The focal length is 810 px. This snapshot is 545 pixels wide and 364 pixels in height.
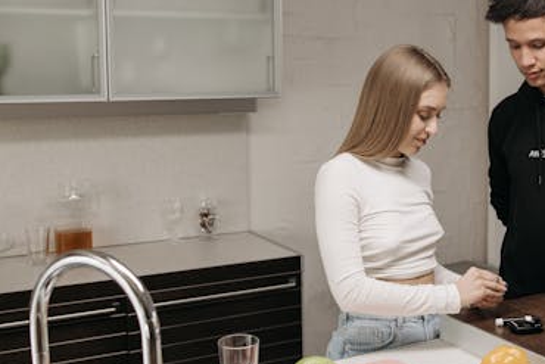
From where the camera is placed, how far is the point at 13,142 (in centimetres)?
311

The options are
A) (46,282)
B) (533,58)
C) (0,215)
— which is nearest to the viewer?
(46,282)

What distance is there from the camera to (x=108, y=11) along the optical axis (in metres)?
2.85

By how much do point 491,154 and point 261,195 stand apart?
128cm

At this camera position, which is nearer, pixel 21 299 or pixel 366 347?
pixel 366 347

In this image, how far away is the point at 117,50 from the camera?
114 inches

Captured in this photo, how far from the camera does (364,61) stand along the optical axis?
3.65 metres

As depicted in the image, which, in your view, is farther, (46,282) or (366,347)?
(366,347)

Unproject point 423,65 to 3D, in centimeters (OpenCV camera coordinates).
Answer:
(35, -27, 186)

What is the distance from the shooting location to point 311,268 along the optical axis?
365cm

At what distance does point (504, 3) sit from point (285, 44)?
1.52m

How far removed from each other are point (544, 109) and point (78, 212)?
1800 millimetres

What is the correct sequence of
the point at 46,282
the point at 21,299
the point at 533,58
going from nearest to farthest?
the point at 46,282, the point at 533,58, the point at 21,299

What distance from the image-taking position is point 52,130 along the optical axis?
3156 mm

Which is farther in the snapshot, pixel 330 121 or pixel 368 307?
pixel 330 121

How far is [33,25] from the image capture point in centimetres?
280

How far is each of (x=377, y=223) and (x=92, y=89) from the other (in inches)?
53.9

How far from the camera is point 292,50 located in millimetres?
3504

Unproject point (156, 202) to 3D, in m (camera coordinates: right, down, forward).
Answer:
(-0.46, 0.08, 3.35)

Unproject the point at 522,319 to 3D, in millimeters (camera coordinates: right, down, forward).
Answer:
(570, 314, 1804)

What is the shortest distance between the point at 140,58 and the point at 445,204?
173 centimetres

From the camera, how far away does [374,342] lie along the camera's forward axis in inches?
75.2

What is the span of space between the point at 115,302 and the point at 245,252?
54cm
